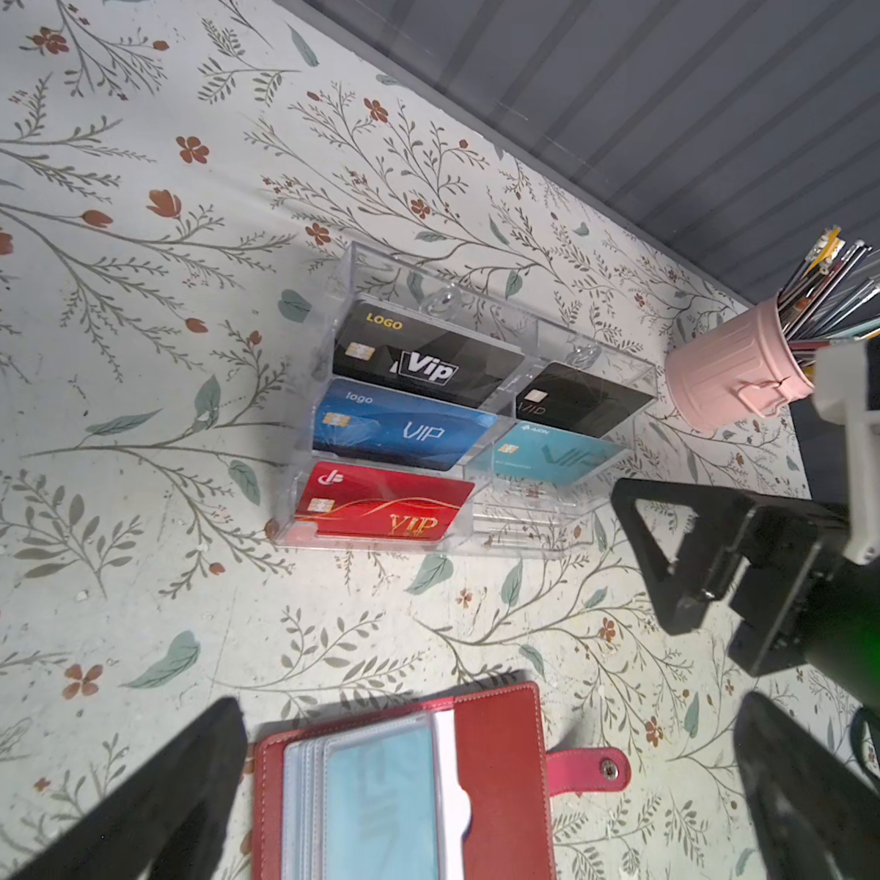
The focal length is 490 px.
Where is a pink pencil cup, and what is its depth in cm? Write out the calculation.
Location: (733, 374)
Opposite edges: (714, 329), (754, 416)
Apparent span = sqrt((754 - 714)**2 + (416 - 329)**2) = 96 px
True span ~ 8.4 cm
Depth = focal length * true span / apparent span = 490 * 8.4 / 96 = 42.9 cm
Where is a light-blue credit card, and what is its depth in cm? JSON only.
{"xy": [538, 453], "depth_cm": 29.3}
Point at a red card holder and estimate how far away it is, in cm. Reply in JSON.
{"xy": [504, 780], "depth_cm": 27.2}
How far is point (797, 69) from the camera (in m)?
0.440
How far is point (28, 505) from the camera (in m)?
0.195
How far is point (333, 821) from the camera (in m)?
0.212
